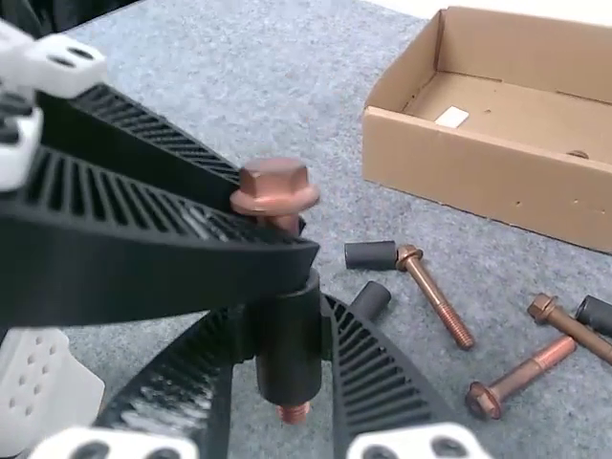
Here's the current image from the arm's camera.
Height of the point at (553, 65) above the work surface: 3 cm.
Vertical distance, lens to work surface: 25 cm.
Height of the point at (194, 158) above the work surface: 17 cm.
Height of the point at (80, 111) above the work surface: 19 cm.
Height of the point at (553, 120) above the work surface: 0 cm.
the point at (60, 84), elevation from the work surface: 20 cm.
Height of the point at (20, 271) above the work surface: 20 cm.
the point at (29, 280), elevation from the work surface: 20 cm.
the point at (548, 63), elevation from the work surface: 3 cm.
